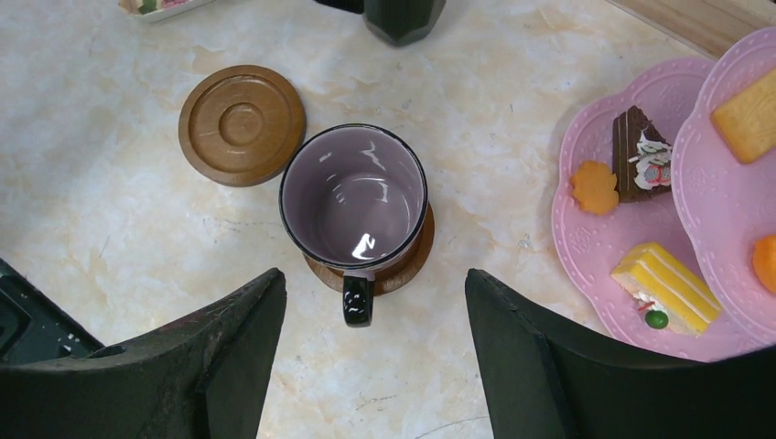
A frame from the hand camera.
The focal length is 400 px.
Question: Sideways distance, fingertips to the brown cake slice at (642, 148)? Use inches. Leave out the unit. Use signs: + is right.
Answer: 7.6

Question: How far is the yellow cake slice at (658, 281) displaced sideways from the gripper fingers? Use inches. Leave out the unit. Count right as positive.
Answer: 7.8

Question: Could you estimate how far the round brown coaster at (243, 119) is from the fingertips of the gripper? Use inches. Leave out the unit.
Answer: 10.0

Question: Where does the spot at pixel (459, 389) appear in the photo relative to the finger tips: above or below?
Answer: below

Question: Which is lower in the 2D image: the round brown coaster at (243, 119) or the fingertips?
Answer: the fingertips

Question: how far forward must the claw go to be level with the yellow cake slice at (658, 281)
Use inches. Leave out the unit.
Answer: 2.7

